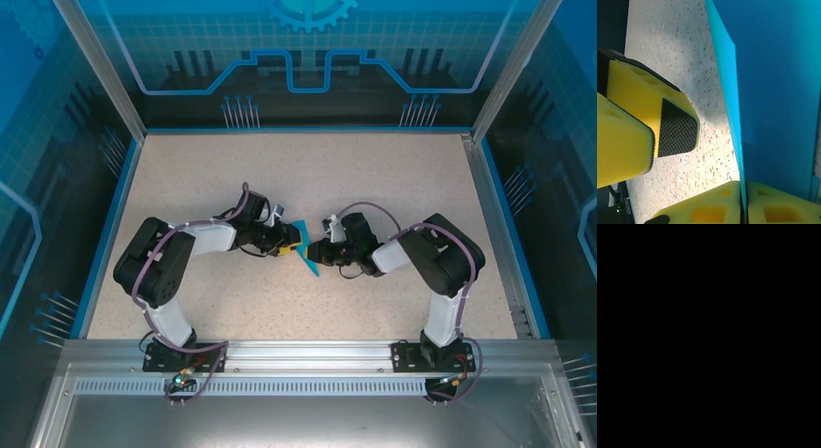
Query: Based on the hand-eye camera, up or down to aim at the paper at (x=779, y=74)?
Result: That's a move up.
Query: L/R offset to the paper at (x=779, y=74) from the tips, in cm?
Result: I'd say 1.5 centimetres right.
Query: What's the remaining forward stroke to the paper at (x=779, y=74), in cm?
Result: Still 2.1 centimetres.
